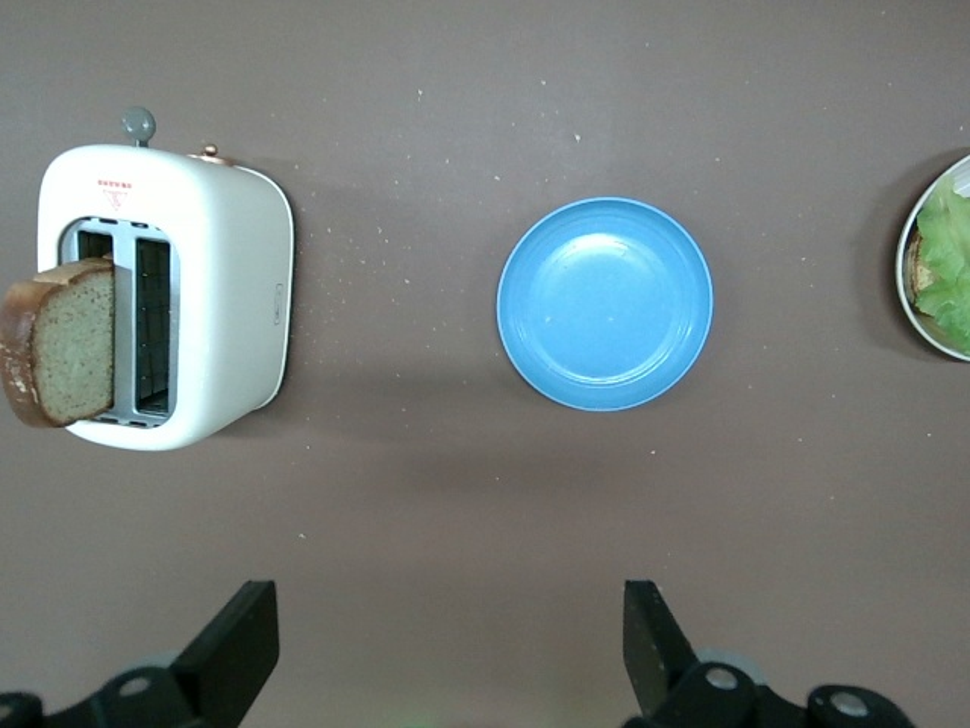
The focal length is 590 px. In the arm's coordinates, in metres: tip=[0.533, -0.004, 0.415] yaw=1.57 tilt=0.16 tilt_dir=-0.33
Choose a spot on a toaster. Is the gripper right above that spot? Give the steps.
Toaster: at (228, 287)
Where the gripper would land: (500, 337)
Offset right in the picture ≈ -0.198 m
Offset up in the picture ≈ 0.061 m
Picture right, in the arm's axes = (cos(yaw), sin(yaw)) = (cos(1.57), sin(1.57)) = (0.001, 1.000)
Picture up, in the arm's axes = (-sin(yaw), cos(yaw)) = (-1.000, 0.001)
Move = offset right × picture right + offset up × picture up = -0.198 × (0.001, 1.000) + 0.061 × (-1.000, 0.001) = (-0.061, -0.198) m
Goal = tip + move = (0.533, -0.004) + (-0.061, -0.198) = (0.472, -0.202) m
Distance to move = √((-0.061)² + (-0.198)²) = 0.207 m
Lined up (within 0.02 m)? 0.207 ≥ 0.02, so no
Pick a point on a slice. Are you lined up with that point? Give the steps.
Slice: at (65, 360)
Where the gripper would land: (500, 337)
Offset right in the picture ≈ -0.279 m
Offset up in the picture ≈ 0.022 m (measured in the arm's xy plane; from this camera angle, the point appears below the landing spot)
Picture right, in the arm's axes = (cos(yaw), sin(yaw)) = (cos(1.57), sin(1.57)) = (0.001, 1.000)
Picture up, in the arm's axes = (-sin(yaw), cos(yaw)) = (-1.000, 0.001)
Move = offset right × picture right + offset up × picture up = -0.279 × (0.001, 1.000) + 0.022 × (-1.000, 0.001) = (-0.022, -0.279) m
Goal = tip + move = (0.533, -0.004) + (-0.022, -0.279) = (0.511, -0.283) m
Distance to move = √((-0.022)² + (-0.279)²) = 0.280 m
Lined up (within 0.02 m)? 0.280 ≥ 0.02, so no
